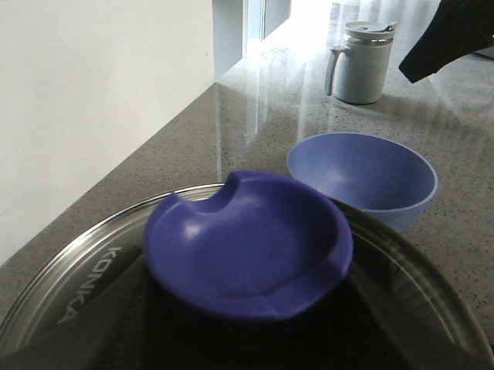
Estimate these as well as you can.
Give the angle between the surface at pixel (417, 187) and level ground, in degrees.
About 78°.
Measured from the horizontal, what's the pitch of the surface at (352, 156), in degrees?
About 68°.
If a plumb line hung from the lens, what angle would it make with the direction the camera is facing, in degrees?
About 54°.
